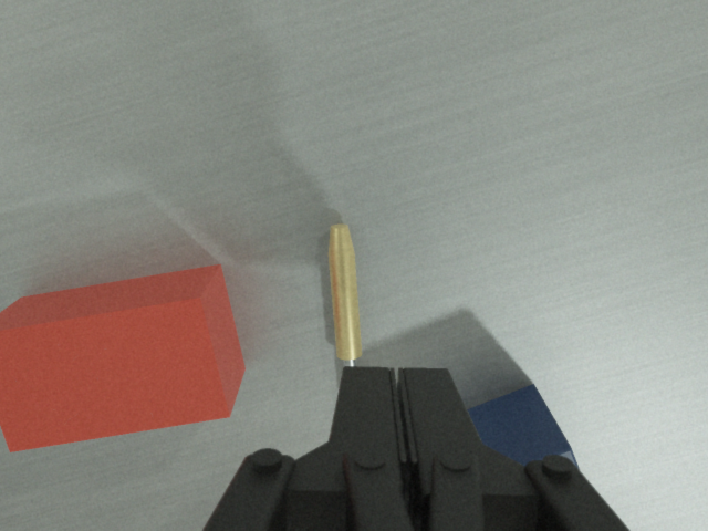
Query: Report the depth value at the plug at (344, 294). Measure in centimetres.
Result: Roughly 16.6 centimetres.
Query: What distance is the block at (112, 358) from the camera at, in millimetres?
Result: Roughly 150 millimetres.
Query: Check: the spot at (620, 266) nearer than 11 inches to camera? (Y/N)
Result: Y.
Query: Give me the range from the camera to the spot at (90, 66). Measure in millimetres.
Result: Roughly 157 millimetres.
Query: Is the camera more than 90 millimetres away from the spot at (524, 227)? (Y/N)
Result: Y.
